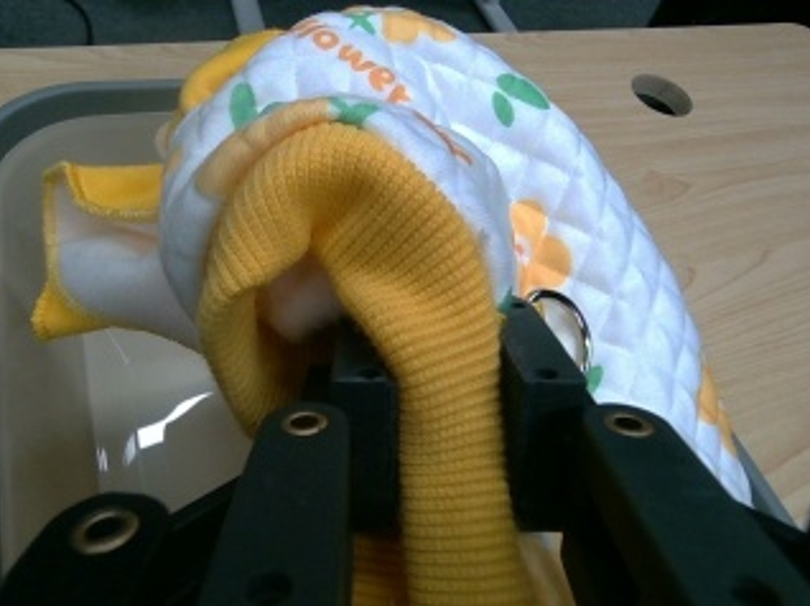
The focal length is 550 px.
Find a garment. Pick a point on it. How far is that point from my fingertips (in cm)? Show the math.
Where the fingertips would meet: pixel (429, 337), depth: about 11.2 cm
Garment: pixel (378, 161), depth: about 7.5 cm
Forward = object depth - fingertip depth = 7.5 - 11.2 = -3.7 cm
Right of the fingertips: about -1.1 cm
Down from the fingertips: about -2.6 cm
Distance = sqrt(forward^2 + right^2 + down^2) = sqrt((-3.7)^2 + (-1.1)^2 + (-2.6)^2) = 4.7 cm
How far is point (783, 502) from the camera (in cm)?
25.1
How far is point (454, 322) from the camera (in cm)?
8.1
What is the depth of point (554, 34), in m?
0.44
